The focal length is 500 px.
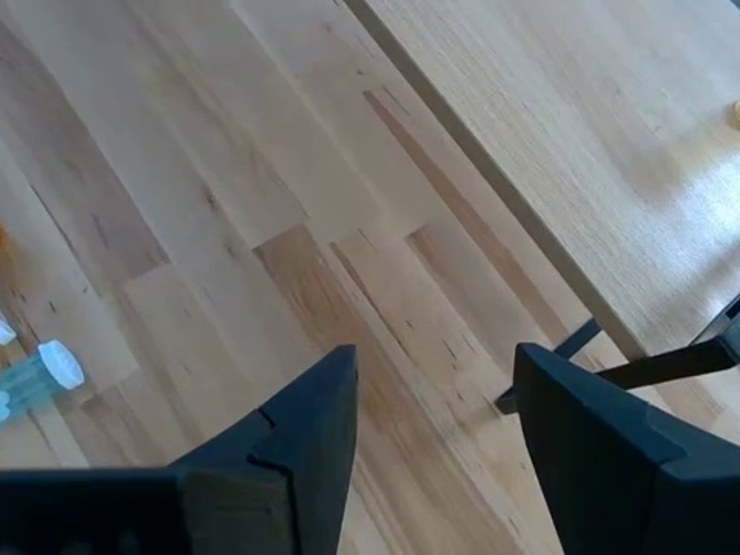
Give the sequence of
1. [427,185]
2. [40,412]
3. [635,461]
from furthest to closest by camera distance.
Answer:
[427,185]
[40,412]
[635,461]

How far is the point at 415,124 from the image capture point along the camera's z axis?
38.1cm

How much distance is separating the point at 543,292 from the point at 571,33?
178mm

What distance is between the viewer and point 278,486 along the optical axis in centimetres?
5.6

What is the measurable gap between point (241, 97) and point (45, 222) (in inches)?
5.86

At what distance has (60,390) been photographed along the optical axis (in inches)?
10.82

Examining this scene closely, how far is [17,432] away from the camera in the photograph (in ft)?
0.870

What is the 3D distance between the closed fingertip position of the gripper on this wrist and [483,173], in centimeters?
11.8

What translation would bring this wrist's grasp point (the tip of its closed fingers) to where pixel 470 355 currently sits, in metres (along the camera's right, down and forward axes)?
(0.050, 0.032, 0.218)

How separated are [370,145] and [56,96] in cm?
20.8

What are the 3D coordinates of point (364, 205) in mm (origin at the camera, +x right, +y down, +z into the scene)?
(-3, -50, 348)

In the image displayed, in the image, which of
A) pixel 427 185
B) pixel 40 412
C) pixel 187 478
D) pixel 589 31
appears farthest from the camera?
pixel 427 185

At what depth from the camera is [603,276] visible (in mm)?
189

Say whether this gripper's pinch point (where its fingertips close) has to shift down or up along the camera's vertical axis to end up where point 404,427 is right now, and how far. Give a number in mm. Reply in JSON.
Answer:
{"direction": "down", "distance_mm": 73}

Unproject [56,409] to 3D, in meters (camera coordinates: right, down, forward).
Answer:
(-0.166, 0.070, 0.272)

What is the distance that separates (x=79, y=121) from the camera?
32.9cm

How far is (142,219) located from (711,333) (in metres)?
0.303

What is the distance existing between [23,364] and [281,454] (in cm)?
26.8

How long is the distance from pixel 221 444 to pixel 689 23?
0.999ft

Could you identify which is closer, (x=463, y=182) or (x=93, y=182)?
(x=93, y=182)

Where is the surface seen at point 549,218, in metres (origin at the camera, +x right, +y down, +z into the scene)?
(0.071, -0.023, 0.193)

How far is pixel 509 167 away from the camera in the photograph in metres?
0.198

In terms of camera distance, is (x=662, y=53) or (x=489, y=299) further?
(x=489, y=299)

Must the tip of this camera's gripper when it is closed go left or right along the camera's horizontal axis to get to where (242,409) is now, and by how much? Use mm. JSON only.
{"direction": "left", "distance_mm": 89}

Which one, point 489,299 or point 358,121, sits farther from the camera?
point 358,121

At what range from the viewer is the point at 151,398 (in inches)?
11.13

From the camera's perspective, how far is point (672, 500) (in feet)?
0.177
